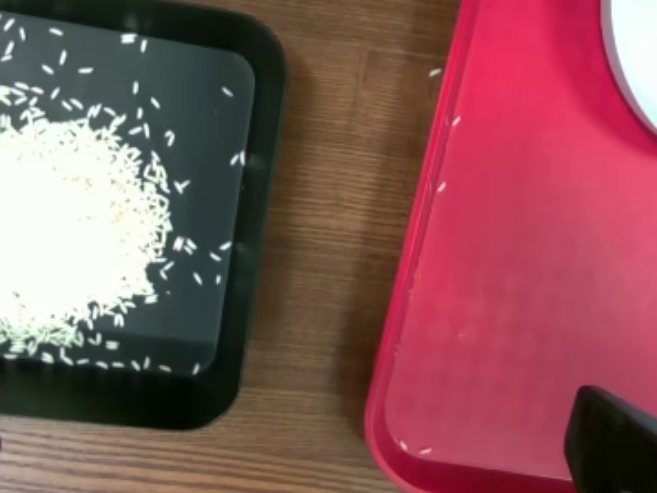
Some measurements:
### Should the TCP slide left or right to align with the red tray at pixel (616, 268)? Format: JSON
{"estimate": "right"}

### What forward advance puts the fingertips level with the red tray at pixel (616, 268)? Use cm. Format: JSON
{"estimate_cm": 21.1}

